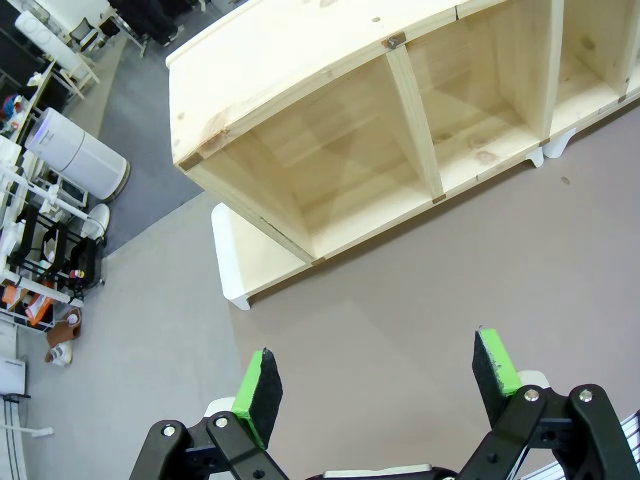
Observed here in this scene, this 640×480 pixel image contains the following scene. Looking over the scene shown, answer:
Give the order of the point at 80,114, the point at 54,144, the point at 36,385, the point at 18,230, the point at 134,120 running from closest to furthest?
the point at 18,230 < the point at 54,144 < the point at 36,385 < the point at 134,120 < the point at 80,114

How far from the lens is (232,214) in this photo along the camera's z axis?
24.56 inches

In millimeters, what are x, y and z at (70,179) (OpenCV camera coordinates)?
(-1836, -485, 2196)

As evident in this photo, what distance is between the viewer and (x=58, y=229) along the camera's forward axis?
1.949 metres

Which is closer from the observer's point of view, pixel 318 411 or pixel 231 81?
pixel 231 81

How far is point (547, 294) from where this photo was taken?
42.2 centimetres

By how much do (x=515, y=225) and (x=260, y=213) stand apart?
36.0 cm

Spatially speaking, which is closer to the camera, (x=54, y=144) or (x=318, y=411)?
(x=318, y=411)

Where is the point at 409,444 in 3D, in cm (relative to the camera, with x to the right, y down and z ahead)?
(12.0, 26.7, 42.6)

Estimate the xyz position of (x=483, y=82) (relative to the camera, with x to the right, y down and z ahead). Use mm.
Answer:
(259, -258, 493)

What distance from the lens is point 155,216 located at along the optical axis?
213.5cm

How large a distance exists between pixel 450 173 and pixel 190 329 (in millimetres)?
1566

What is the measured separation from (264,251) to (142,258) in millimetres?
1788

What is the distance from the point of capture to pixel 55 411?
194.2 centimetres

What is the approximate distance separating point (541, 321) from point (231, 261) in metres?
0.479

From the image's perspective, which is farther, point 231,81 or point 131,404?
point 131,404

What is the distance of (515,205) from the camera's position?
1.584 ft

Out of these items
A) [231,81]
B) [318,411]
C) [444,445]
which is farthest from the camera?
[318,411]

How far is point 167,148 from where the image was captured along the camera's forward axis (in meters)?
2.365

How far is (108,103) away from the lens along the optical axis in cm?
329.8

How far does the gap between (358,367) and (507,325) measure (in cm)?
21.6

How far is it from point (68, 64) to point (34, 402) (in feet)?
14.204

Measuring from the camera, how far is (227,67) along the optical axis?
0.299m
